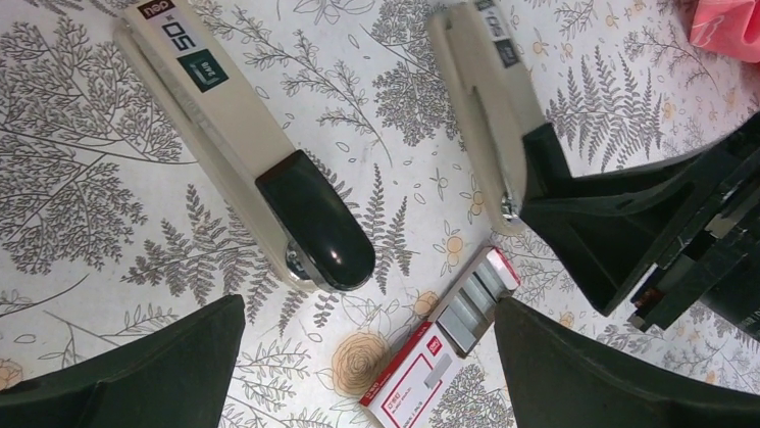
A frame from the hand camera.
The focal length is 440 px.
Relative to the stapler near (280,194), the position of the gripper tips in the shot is lower.
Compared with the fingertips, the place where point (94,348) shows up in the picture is lower.
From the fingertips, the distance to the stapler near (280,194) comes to 0.063 m.
